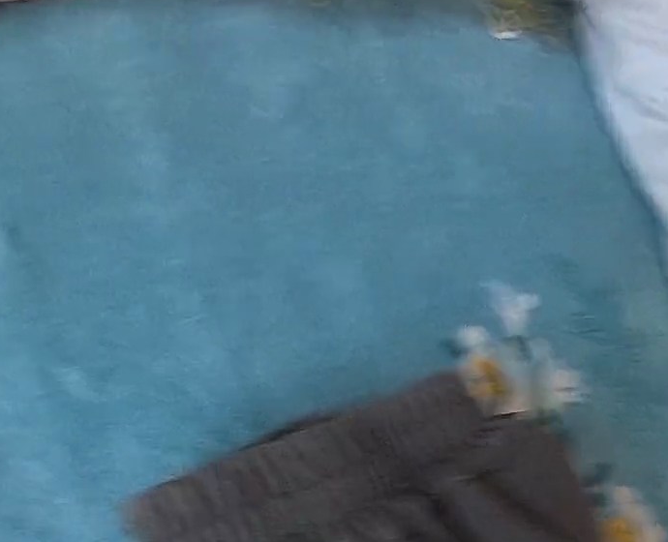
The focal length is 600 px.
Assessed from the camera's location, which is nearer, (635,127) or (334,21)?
(334,21)

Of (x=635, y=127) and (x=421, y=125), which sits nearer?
(x=421, y=125)

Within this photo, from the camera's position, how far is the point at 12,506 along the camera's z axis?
0.183 meters

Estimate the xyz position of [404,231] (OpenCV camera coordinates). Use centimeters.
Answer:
(3.7, -2.1, 32.0)

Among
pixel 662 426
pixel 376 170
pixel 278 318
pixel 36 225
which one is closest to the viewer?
pixel 36 225

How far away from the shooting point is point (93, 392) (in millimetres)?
214

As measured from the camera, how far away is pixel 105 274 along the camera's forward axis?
0.233 m

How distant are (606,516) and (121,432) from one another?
11.50 inches

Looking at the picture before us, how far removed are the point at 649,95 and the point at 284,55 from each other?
1.037 ft

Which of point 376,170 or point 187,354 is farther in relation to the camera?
point 376,170

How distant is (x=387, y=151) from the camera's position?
0.334m

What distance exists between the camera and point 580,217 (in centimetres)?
41.0

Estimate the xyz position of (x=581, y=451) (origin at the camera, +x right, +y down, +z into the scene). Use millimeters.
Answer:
(152, 110, 332)

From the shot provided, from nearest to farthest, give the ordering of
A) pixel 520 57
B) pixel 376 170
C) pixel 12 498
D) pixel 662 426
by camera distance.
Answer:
pixel 12 498, pixel 376 170, pixel 662 426, pixel 520 57

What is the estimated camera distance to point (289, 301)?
0.272 meters

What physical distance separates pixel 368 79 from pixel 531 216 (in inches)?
5.55

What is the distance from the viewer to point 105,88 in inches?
10.22

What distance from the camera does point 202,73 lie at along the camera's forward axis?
0.950ft

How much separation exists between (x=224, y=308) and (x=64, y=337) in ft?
0.232

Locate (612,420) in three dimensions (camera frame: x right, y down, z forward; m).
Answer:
(0.184, 0.097, 0.355)

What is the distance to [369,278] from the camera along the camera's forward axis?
29.8cm

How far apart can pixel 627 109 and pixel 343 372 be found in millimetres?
360

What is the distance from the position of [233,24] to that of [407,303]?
184mm
